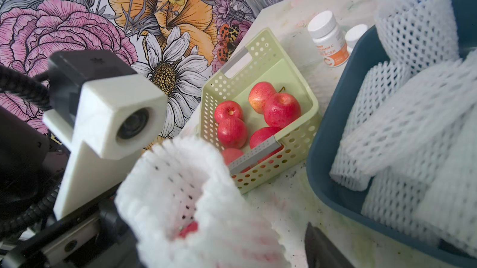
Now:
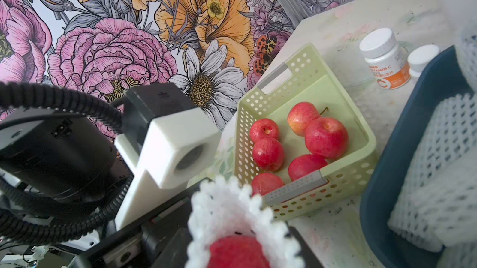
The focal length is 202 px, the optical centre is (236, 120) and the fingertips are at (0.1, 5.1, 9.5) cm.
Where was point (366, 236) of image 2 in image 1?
[312, 185]
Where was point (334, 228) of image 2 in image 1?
[290, 189]
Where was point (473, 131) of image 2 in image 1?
[389, 91]
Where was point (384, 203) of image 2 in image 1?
[326, 157]
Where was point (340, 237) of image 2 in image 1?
[295, 195]
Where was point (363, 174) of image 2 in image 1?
[311, 137]
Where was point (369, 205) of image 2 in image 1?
[313, 159]
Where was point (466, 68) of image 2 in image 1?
[383, 41]
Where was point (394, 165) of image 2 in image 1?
[334, 125]
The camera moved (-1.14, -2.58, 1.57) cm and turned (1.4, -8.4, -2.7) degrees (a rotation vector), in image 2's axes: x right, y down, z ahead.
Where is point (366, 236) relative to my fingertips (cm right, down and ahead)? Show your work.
In image 1: (312, 185)
Lens distortion: small, but non-square pixels can throw off triangulation
Depth ≈ 17.6 cm
Right of the camera ≈ 11.4 cm
Down from the camera ≈ 9.4 cm
From the fingertips = (right, down, depth) − fingertips = (11.4, 9.4, 17.6) − (0.1, 5.1, 9.5) = (11.3, 4.3, 8.1) cm
Between the fingers? no
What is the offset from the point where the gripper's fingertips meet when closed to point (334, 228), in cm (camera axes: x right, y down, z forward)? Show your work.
In image 1: (290, 189)
Lens distortion: small
With the camera's turn undone = (290, 189) rotated by (-1.4, 8.4, 2.7) degrees = (320, 202)
Shift in y = 202 − 228 = -26 px
Pixels from centre = 202 − 120 = 82 px
Depth = (focal length × move down − pixels from centre × move ahead) / shift = (202 × (-2.58) − 82 × 1.57) / (-26) = (-521.16 − 128.74) / (-26) = -649.9 / (-26) = 25.0 cm
Right of the camera ≈ 12.2 cm
Down from the camera ≈ 12.4 cm
From the fingertips = (right, down, depth) − fingertips = (12.2, 12.4, 25.0) − (0.1, 5.1, 9.5) = (12.1, 7.3, 15.5) cm
Between the fingers? no
